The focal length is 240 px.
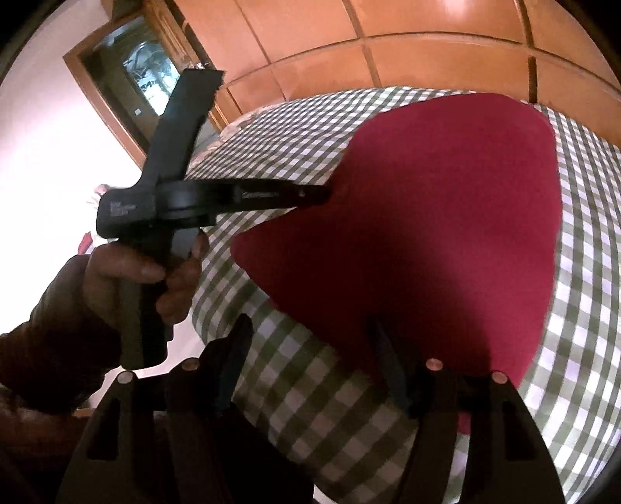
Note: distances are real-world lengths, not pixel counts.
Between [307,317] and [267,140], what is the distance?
0.405m

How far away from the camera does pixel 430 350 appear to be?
0.109 metres

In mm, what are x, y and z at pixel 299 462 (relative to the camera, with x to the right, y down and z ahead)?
(-6, 135, 117)

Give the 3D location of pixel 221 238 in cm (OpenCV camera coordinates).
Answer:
(-11.2, -2.8, 29.4)

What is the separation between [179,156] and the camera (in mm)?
120

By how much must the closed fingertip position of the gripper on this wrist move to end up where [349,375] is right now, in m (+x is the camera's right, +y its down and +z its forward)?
(0.026, 0.041, 0.016)

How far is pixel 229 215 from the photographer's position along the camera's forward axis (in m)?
0.323

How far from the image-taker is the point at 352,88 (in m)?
0.506

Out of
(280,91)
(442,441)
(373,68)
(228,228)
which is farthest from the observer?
(280,91)

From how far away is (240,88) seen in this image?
2.535ft

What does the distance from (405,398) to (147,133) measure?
4010 millimetres

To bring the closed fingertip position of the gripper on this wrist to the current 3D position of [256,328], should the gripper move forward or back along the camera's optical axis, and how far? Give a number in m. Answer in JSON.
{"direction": "forward", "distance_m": 0.064}

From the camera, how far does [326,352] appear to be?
0.528 ft

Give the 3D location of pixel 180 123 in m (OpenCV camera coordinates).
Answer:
(-0.081, -0.086, 0.117)

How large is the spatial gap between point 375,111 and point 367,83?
205 millimetres

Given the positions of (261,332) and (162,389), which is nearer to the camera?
(162,389)

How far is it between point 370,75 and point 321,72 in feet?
0.502

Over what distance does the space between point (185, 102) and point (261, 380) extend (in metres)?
0.205

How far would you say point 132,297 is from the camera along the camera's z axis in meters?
0.122

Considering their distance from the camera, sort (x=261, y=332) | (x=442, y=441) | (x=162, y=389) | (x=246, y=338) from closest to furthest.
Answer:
(x=442, y=441) → (x=162, y=389) → (x=246, y=338) → (x=261, y=332)

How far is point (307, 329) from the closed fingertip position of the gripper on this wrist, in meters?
0.050

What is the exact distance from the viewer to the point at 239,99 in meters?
0.836

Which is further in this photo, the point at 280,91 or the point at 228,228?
the point at 280,91

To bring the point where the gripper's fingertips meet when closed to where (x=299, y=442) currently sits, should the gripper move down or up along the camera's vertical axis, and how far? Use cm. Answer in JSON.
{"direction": "down", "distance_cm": 8.6}

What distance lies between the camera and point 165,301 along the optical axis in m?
0.129

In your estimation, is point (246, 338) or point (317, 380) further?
point (317, 380)

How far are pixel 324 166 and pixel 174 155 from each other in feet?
0.737
